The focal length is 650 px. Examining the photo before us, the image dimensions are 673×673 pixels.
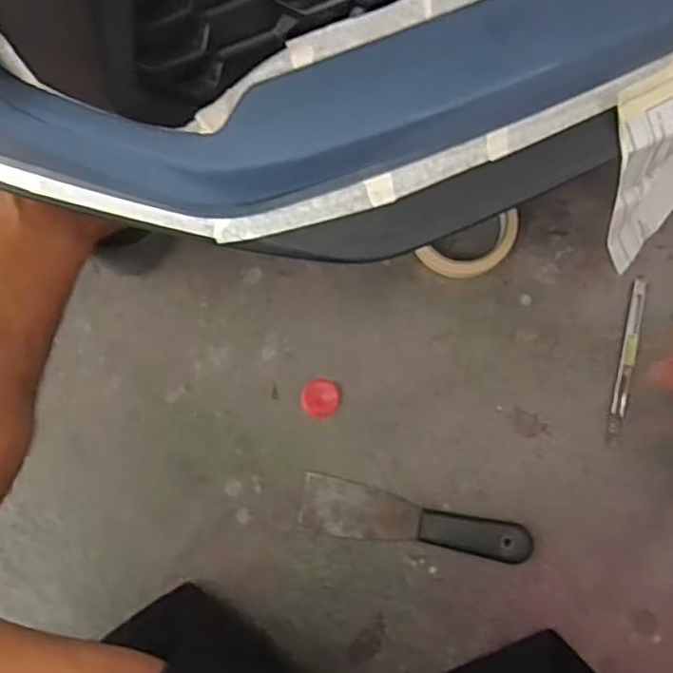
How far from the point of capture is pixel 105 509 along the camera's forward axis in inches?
22.92

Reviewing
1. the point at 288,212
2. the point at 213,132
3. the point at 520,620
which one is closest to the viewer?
the point at 213,132

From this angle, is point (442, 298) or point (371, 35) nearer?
point (371, 35)

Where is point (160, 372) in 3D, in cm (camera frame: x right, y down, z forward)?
(-16.3, 3.3, 59.8)

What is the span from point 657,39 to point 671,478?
0.372 meters

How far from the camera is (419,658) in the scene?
0.564m

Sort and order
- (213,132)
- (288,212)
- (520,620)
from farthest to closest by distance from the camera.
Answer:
(520,620) > (288,212) > (213,132)

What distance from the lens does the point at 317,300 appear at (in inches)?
23.77

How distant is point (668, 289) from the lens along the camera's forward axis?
23.46 inches

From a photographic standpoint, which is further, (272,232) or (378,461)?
(378,461)

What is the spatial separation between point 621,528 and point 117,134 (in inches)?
20.18

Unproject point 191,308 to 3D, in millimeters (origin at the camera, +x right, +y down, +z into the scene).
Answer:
(-135, -26, 604)

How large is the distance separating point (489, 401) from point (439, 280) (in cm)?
11.9

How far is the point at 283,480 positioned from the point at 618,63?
16.25 inches

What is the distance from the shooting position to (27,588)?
57.8 centimetres

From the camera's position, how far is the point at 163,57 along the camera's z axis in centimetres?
31.8

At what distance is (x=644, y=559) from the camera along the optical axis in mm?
569

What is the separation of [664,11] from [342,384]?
14.45 inches

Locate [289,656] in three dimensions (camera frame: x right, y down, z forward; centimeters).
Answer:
(-4.1, 27.5, 55.8)

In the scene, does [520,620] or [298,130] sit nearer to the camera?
[298,130]

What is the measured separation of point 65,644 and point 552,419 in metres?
0.422

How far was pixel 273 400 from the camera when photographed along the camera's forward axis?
0.591 metres

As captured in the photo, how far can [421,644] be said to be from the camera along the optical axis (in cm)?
56.5
